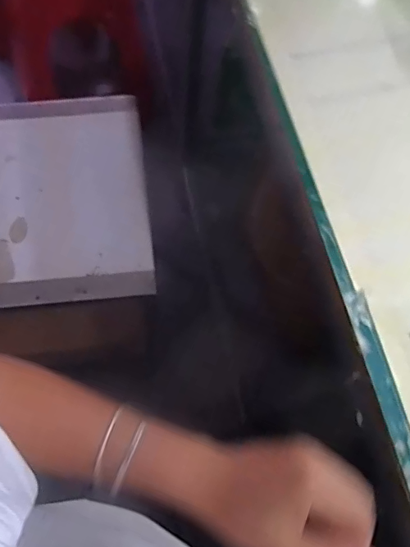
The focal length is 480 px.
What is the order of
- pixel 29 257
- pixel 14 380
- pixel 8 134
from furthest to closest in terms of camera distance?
pixel 8 134, pixel 29 257, pixel 14 380

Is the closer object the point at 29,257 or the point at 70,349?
the point at 29,257

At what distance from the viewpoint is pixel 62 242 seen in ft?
2.54

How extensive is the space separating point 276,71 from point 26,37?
914 millimetres

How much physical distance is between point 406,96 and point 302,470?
422 millimetres

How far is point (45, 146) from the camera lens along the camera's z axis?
0.84m

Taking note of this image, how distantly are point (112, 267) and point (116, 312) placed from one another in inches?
13.46

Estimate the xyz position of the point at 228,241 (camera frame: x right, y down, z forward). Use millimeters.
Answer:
(44, -63, 1021)

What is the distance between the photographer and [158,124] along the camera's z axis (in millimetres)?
1306

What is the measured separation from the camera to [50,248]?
30.20 inches

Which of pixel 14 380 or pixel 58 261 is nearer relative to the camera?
pixel 14 380

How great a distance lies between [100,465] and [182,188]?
96.4 cm

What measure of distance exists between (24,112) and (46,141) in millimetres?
74

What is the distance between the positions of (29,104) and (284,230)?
576 mm

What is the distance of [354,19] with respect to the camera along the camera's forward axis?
583 mm

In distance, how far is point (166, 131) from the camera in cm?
126.7

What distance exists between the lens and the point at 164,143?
1258mm

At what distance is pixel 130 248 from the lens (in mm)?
768

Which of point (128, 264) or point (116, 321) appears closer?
point (128, 264)

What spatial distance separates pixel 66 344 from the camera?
3.382 ft

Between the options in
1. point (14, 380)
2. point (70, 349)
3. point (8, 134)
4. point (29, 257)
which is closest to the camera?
point (14, 380)

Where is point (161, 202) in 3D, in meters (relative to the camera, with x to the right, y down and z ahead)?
(-0.117, -0.180, 1.268)

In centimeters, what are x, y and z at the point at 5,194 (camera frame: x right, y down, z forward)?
(-33.5, -12.9, 79.4)
